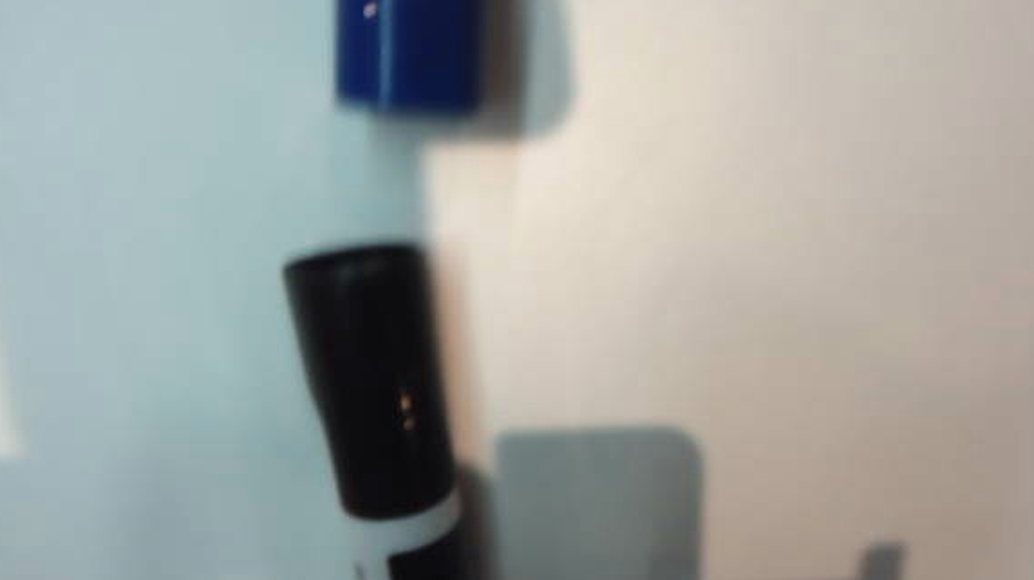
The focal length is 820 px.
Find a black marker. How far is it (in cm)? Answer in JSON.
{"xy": [362, 313], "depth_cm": 9.7}
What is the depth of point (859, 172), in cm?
10.9
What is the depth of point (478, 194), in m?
0.105
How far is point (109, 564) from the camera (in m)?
0.116
